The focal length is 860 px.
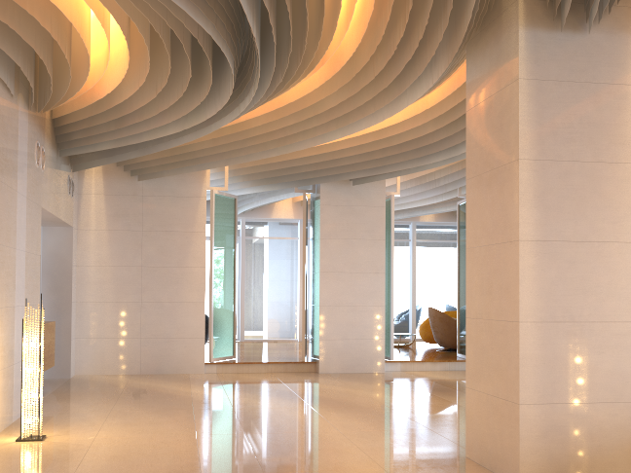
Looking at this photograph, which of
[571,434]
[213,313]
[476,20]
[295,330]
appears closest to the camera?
[571,434]

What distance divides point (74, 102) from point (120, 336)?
5.24 m

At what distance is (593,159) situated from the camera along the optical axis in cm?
669

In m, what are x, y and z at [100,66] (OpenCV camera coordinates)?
(-2.53, -2.00, 10.39)

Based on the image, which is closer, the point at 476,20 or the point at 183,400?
the point at 476,20

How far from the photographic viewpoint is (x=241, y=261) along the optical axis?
2325cm

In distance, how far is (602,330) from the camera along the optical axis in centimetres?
661

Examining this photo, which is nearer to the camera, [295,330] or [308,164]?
[308,164]

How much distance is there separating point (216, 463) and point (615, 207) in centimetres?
393

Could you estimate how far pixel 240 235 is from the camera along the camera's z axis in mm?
23521

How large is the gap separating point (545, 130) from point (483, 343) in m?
1.87

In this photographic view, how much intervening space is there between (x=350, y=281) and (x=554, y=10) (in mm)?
9906

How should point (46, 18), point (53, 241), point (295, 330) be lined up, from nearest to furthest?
point (46, 18) < point (53, 241) < point (295, 330)

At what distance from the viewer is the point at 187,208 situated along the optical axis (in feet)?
52.5

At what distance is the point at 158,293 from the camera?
15.8m

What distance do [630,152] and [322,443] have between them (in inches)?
156

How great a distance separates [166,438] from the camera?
342 inches

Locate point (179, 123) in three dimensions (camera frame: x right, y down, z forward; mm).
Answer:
(-1707, -1425, 11012)

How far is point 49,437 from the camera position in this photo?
8744 millimetres

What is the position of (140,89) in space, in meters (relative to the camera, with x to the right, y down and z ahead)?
(-2.15, -1.81, 10.80)

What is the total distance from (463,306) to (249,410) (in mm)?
7529

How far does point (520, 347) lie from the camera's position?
21.3 ft

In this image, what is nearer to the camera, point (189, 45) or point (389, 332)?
point (189, 45)
